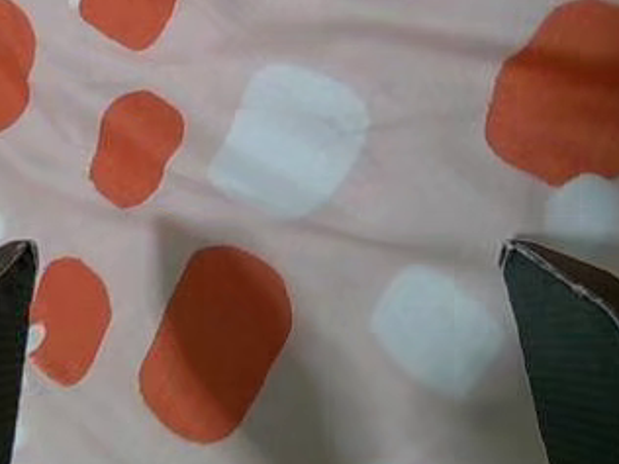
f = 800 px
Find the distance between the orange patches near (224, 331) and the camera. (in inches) The orange patches near (224, 331) sits about 5.6 inches away.
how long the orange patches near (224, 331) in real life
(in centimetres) Best guess, 3.6 centimetres.
